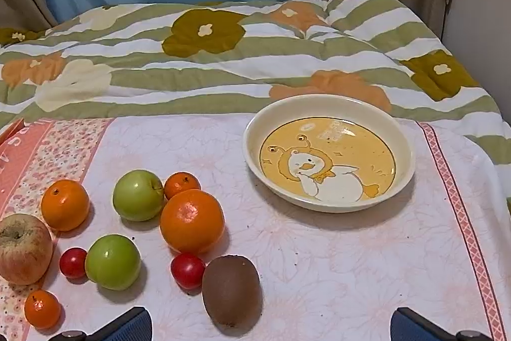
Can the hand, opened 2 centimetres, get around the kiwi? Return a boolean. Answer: False
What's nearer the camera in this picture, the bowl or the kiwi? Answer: kiwi
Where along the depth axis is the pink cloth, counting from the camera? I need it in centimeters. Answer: 34.6
